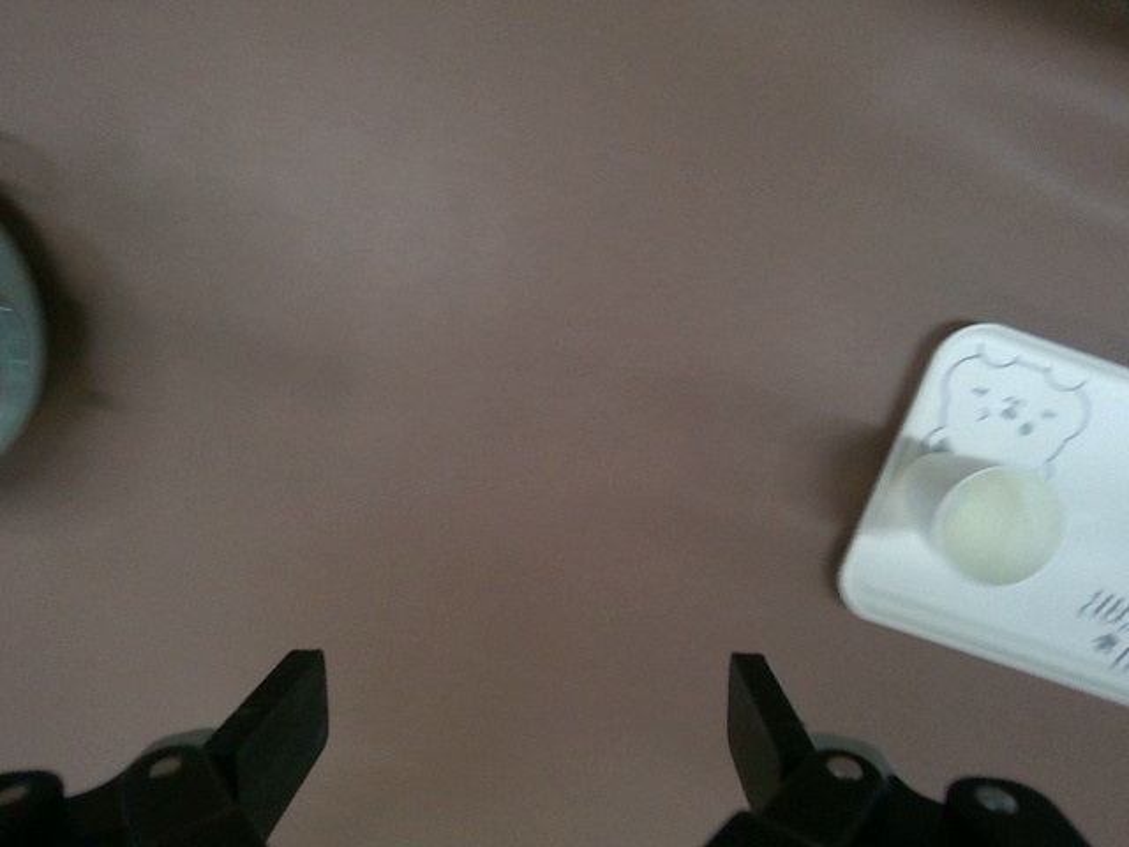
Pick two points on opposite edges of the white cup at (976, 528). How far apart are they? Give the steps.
Physical span ≈ 6.9 cm
Edge pixels: (966, 576), (991, 462)
Span in the image = √((991 − 966)² + (576 − 462)²) = 117 px
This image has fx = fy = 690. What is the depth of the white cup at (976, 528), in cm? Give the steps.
Distance from the camera = focal length × physical span ÷ span in the image = 690 × 6.9 ÷ 117 = 40.7 cm
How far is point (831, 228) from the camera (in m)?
0.453
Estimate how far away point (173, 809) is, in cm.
9.4
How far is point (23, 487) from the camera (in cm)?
51.6
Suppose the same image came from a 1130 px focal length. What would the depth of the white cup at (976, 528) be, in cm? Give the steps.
Distance from the camera = focal length × physical span ÷ span in the image = 1130 × 6.9 ÷ 117 = 66.6 cm
